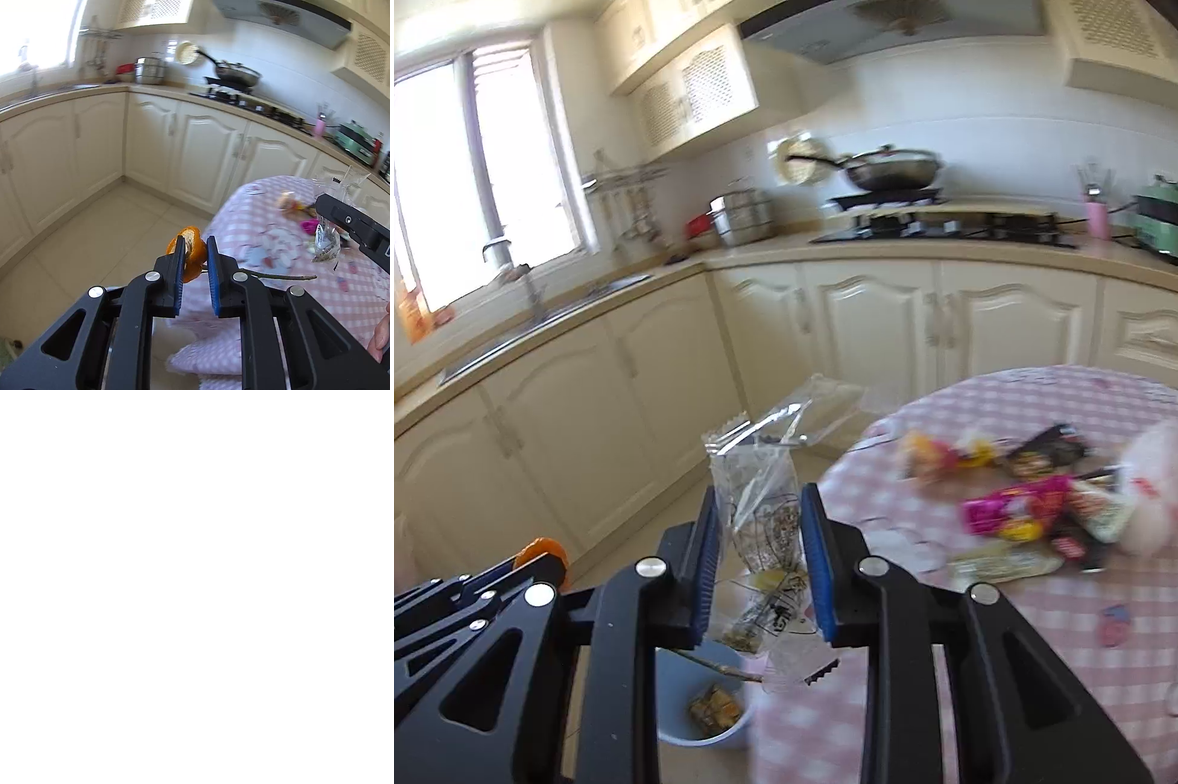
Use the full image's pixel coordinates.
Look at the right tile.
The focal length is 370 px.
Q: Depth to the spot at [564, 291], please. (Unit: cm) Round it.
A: Roughly 137 centimeters from the viewpoint.
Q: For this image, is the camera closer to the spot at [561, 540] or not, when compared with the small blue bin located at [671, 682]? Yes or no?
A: no
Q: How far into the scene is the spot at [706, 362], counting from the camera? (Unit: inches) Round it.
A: Looks like 53 inches.
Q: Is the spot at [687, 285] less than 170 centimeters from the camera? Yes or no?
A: yes
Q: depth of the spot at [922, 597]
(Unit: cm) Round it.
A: Close to 6 centimeters.
